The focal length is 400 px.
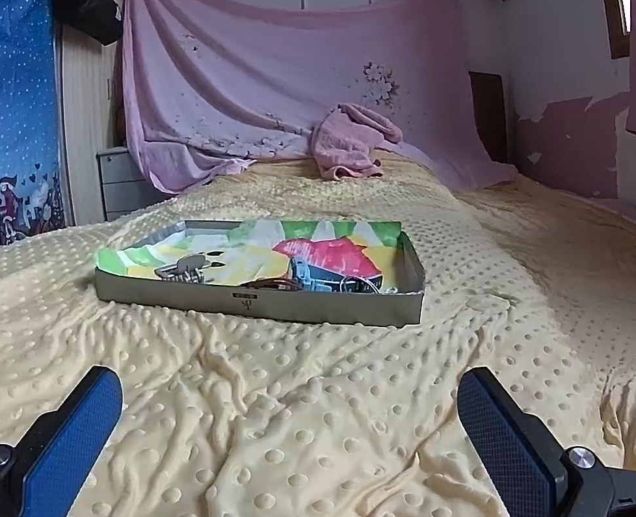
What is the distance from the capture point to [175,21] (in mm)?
1627

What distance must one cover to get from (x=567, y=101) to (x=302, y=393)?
1.569 meters

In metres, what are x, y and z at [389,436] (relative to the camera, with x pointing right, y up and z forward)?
(0.046, -0.109, 0.227)

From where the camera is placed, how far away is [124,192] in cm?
154.7

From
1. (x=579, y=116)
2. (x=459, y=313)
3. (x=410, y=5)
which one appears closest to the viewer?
(x=459, y=313)

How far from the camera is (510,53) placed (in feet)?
5.440

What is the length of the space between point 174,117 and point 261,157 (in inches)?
17.39

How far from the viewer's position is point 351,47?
5.676 feet

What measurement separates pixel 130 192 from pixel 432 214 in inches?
50.77

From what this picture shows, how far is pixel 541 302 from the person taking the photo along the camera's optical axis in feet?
1.357

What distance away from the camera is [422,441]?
227mm

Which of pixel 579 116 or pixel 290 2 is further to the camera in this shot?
pixel 290 2

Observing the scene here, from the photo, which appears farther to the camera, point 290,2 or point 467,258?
point 290,2

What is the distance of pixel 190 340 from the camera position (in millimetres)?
325

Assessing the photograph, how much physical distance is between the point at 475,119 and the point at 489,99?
0.136 meters

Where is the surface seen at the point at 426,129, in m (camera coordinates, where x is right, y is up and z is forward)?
(0.519, 0.600, 1.766)

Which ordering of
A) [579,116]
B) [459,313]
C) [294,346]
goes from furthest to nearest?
[579,116] > [459,313] > [294,346]

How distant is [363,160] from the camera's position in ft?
4.303

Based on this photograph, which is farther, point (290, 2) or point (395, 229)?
point (290, 2)

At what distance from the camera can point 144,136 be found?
59.73 inches

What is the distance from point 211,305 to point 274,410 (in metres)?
0.161

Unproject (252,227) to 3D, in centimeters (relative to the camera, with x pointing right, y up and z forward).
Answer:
(-9.9, 4.7, 60.0)

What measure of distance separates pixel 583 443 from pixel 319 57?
6.173 feet
